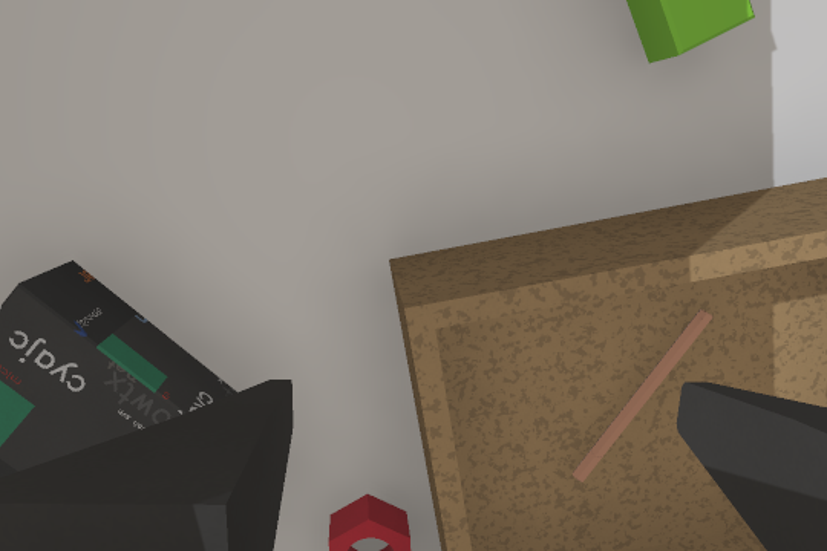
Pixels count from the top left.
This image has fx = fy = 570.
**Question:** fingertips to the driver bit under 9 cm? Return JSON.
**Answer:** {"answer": false}

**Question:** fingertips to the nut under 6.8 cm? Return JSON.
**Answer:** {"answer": false}

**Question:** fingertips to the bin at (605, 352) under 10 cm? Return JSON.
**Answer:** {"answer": false}

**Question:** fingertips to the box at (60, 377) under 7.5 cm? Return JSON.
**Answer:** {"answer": false}

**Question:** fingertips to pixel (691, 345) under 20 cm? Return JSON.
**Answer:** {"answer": true}

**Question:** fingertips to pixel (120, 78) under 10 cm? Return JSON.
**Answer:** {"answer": false}

